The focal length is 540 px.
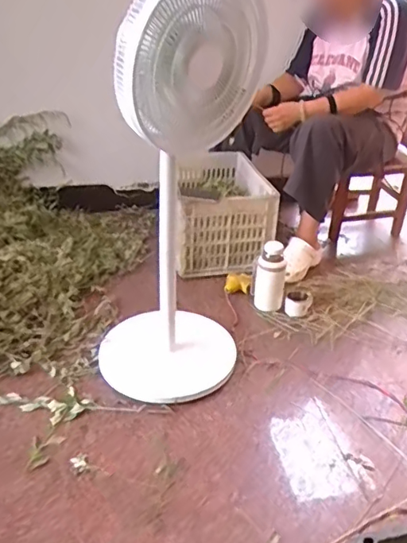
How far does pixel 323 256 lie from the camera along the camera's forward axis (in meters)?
2.145

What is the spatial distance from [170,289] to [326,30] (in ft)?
4.107

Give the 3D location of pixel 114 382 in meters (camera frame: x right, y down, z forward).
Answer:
(-0.228, 0.285, 1.396)

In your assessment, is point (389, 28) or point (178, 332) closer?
point (178, 332)

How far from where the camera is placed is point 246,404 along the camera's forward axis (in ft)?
4.453

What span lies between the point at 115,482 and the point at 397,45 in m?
1.613

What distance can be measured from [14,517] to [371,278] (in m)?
1.389

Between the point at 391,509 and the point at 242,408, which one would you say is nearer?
the point at 391,509

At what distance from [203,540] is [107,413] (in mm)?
396

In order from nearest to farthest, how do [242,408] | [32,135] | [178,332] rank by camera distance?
[242,408], [178,332], [32,135]

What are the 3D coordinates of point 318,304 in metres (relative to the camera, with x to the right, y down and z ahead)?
(0.374, 0.108, 1.750)

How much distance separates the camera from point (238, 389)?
1401 mm

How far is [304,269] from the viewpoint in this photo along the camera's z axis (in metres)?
1.929

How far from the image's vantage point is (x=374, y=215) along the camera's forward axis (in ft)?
8.546

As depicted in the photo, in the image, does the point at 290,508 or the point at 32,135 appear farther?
the point at 32,135

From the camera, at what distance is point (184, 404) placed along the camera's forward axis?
134.2cm

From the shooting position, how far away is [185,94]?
1051 mm

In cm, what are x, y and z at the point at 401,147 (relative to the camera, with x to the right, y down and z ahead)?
(80.5, -50.3, 216.5)

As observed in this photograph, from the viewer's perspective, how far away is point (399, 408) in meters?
1.374

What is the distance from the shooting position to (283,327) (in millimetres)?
1646

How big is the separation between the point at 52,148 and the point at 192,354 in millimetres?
1157

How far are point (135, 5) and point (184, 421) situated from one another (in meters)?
0.896

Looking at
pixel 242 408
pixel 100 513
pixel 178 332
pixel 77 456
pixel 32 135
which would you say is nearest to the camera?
pixel 100 513
